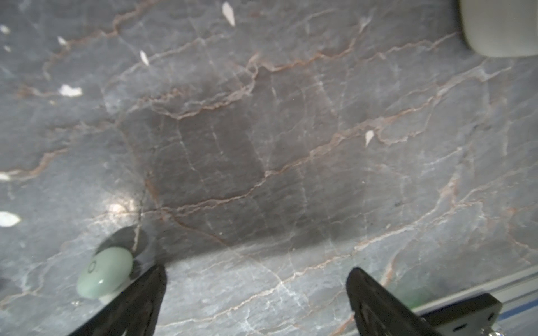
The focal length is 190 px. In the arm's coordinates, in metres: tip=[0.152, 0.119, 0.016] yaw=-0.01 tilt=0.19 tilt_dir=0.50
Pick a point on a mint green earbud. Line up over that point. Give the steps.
Mint green earbud: at (107, 271)
Going straight down, the gripper lands at: (252, 257)
Error right in the image ~ -0.066 m
Error up in the image ~ 0.011 m (measured parallel to the ground, though from here the point appears below the landing spot)
Image right, in the arm's axes = (cos(yaw), sin(yaw)) = (cos(-0.01), sin(-0.01)) = (1.000, -0.010)
Image up, in the arm's axes = (-sin(yaw), cos(yaw)) = (0.010, 1.000)
Move = error right * image right + error up * image up = -0.066 * (1.000, -0.010) + 0.011 * (0.010, 1.000) = (-0.066, 0.012) m
Goal = tip + move = (0.152, 0.119) + (-0.066, 0.012) = (0.086, 0.131) m
Distance to move = sqrt((-0.066)**2 + 0.012**2) = 0.067 m
Lined up before moving (within 0.02 m)? 0.067 >= 0.02, so no
